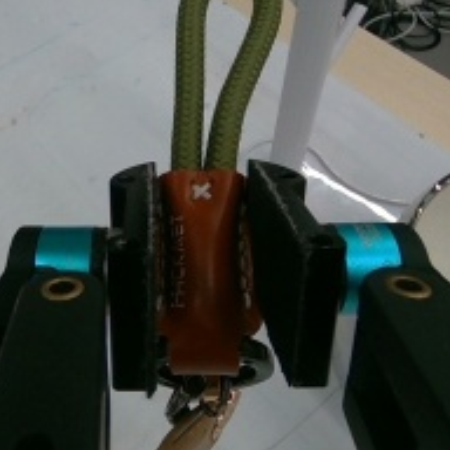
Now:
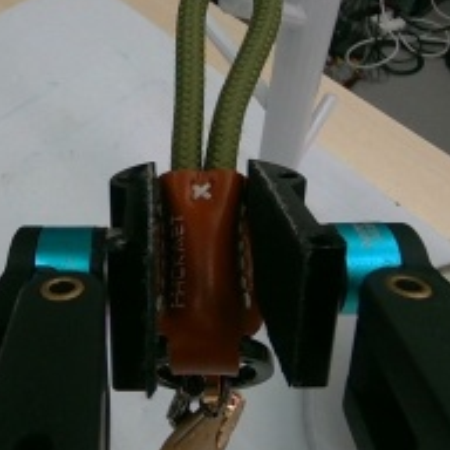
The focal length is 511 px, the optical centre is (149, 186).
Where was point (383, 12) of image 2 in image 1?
out of view
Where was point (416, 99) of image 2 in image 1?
hidden
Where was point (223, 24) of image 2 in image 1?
out of view
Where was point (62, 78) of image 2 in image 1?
[82, 19]
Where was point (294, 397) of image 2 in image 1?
hidden
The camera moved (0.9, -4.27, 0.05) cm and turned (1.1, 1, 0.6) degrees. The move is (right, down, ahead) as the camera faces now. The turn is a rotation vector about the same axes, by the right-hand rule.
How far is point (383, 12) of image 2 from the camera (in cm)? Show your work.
Same point in image 1: out of view, so can't triangulate
Depth ≈ 141.0 cm
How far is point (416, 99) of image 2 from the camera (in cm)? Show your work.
Same point in image 1: hidden, so can't triangulate
Depth ≈ 128.0 cm
